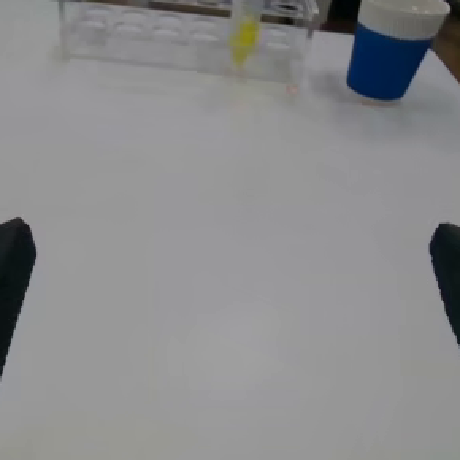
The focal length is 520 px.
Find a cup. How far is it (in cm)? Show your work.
Position in the image: (400, 19)
Opposite edges: (355, 38), (425, 50)
Size in the image = sqrt((425 - 355)^2 + (50 - 38)^2) = 71 px
Actual size: about 6.2 cm
Distance from the camera = focal length * actual size / size in the image = 520 * 6.2 / 71 = 45.4 cm
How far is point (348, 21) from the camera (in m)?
2.913
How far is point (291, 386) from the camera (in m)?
0.256
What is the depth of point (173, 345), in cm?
26.8
